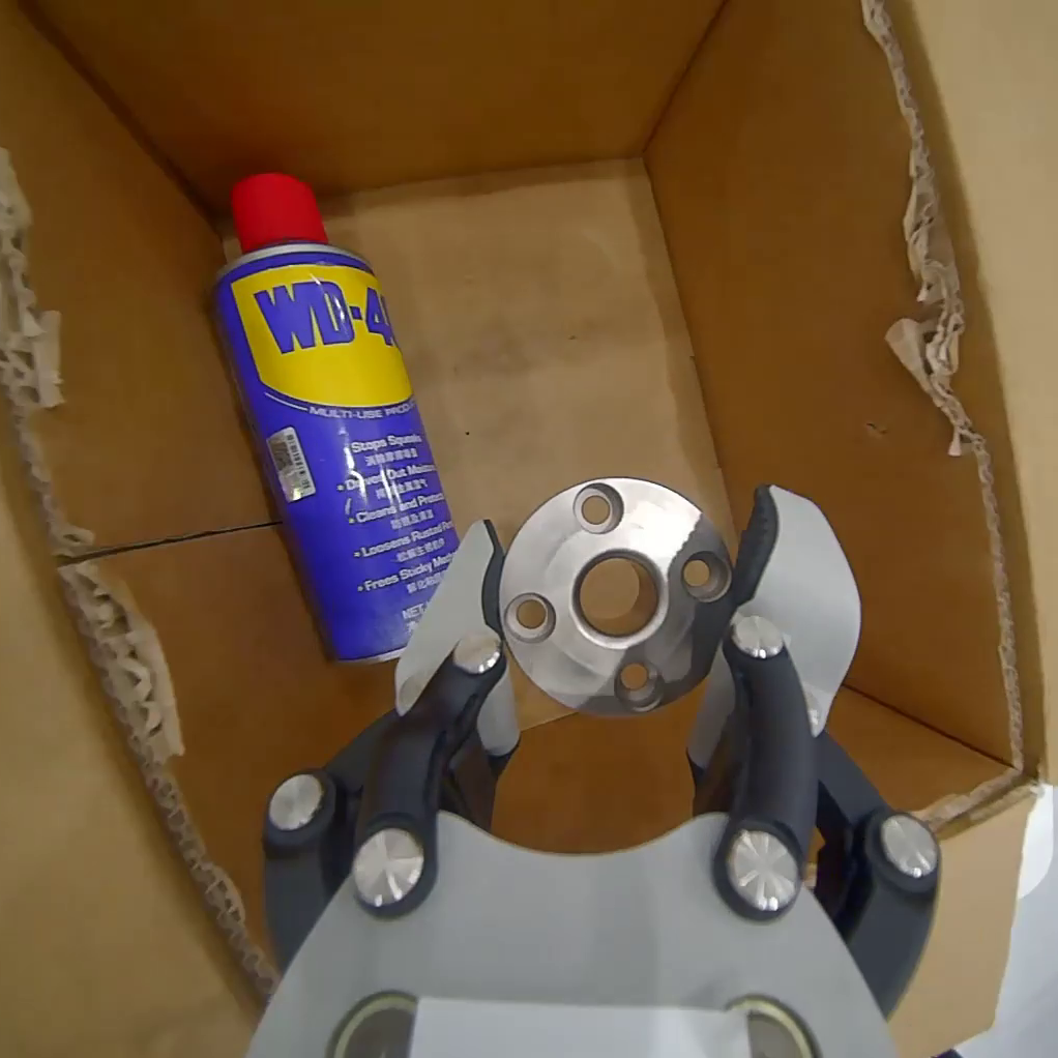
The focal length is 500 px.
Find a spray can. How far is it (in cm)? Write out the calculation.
Position in the image: (298, 309)
Endpoints: (256, 437), (410, 388)
Size in pixels = √((410 - 256)² + (437 - 388)²) = 162 px
Real size ≈ 5.9 cm
Depth = focal length × real size / size in pixels = 500 × 5.9 / 162 = 18.2 cm
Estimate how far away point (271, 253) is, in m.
0.172
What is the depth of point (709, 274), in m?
0.244
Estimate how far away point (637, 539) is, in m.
0.107
